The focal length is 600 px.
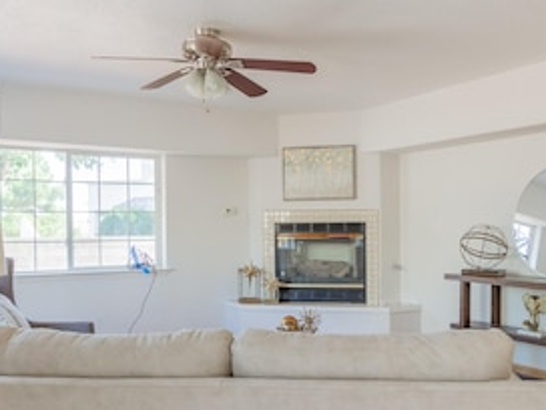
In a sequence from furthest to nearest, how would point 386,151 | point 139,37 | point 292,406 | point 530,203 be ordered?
point 386,151
point 530,203
point 139,37
point 292,406

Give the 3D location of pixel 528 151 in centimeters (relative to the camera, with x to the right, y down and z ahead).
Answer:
(194, -39, 443)

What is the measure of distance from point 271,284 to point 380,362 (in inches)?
155

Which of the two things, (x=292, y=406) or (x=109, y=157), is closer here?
(x=292, y=406)

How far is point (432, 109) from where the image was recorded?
4.86 m

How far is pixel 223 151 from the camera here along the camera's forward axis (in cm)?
574

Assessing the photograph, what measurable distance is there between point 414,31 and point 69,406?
266 cm

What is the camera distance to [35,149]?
536 centimetres

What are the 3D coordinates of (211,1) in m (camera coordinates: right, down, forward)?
(-0.29, -0.99, 3.01)

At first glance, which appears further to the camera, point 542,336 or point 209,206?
point 209,206

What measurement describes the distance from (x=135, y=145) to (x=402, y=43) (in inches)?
107

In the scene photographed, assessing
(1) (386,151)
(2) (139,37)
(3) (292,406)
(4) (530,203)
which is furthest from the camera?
(1) (386,151)

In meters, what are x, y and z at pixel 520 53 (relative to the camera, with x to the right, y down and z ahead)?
(1.58, -0.96, 3.77)

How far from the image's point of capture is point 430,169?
5317 mm

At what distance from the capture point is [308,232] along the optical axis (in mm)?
5733

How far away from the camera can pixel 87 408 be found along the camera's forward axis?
180cm

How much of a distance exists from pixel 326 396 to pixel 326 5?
80.6 inches

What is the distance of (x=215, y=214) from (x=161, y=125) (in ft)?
3.34

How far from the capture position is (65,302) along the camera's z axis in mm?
5345

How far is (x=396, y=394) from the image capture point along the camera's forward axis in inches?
66.5

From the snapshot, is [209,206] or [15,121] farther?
[209,206]

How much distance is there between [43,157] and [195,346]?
158 inches

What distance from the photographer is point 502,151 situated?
4625 mm
